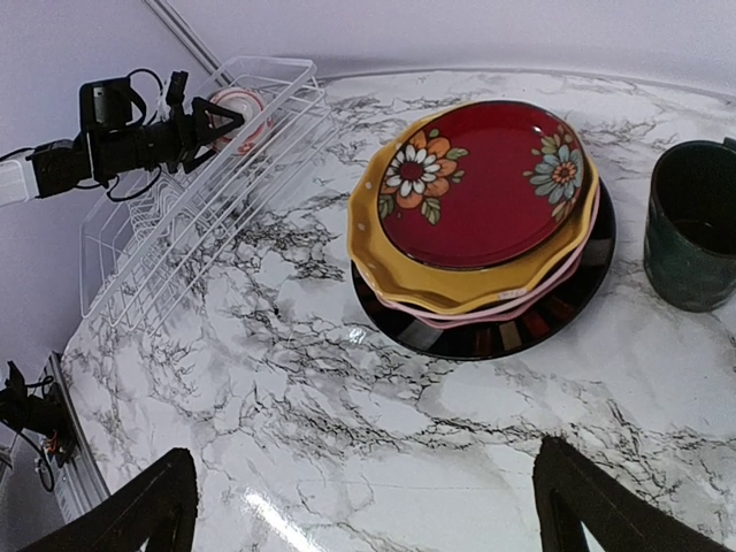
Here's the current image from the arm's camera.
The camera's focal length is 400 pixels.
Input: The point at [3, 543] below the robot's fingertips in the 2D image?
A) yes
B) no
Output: A
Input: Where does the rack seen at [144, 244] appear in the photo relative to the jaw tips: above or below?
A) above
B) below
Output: A
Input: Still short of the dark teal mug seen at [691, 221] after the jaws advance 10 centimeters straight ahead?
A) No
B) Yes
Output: B
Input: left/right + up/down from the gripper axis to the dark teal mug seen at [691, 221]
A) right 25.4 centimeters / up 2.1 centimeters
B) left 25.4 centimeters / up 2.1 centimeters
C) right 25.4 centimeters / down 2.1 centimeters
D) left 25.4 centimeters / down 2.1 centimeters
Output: A
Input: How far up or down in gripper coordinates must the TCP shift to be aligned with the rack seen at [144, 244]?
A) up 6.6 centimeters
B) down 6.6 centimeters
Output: B
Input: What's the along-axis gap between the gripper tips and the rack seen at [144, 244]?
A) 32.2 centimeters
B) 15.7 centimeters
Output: A
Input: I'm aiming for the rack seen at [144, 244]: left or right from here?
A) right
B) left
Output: B
